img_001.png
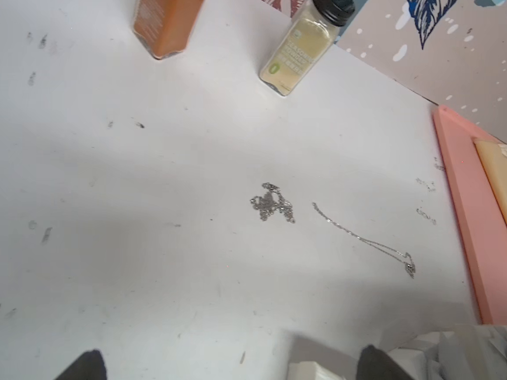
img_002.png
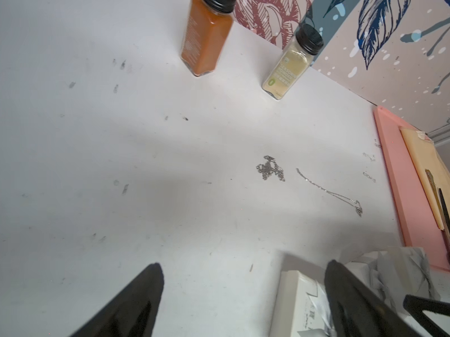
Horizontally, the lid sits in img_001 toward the right.
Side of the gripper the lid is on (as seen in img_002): right
